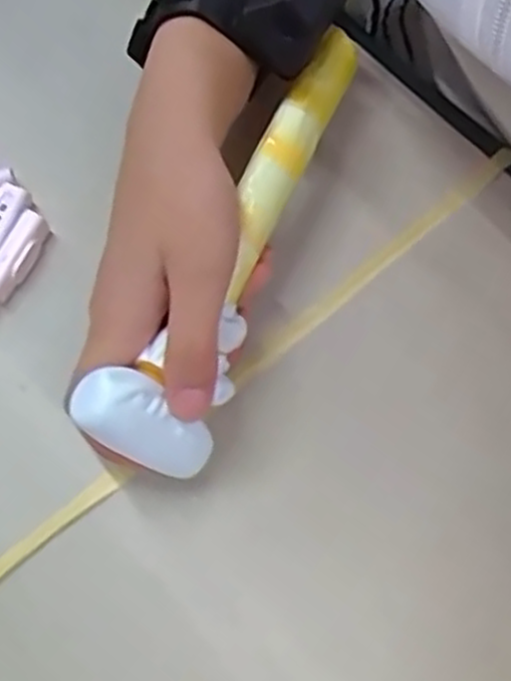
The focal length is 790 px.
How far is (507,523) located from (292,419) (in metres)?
0.107

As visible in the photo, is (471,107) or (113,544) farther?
(471,107)

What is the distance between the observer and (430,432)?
0.370 metres

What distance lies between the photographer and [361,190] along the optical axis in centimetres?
39.4

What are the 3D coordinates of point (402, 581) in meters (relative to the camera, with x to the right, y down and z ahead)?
(0.065, 0.107, 0.348)

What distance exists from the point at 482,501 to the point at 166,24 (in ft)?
0.842

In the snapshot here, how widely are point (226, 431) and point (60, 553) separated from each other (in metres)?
0.090

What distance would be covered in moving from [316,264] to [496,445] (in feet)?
0.394

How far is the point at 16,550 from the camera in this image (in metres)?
0.340

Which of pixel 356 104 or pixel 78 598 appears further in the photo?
pixel 356 104

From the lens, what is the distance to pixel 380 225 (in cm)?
38.8

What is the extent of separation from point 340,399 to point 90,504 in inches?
4.89

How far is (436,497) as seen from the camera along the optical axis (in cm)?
36.0

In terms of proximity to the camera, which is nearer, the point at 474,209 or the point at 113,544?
the point at 113,544

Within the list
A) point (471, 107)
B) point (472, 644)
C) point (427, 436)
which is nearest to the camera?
point (472, 644)

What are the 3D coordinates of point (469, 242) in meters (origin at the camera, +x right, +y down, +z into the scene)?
(0.105, -0.048, 0.386)

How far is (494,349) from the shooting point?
0.376 m

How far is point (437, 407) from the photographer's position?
373mm

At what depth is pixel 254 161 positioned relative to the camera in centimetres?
34.5

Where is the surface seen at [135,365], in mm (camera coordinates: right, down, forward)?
(-49, 10, 320)

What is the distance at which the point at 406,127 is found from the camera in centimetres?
40.3

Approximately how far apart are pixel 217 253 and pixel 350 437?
0.116 metres

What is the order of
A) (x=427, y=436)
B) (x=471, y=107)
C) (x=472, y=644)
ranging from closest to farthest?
(x=472, y=644), (x=427, y=436), (x=471, y=107)
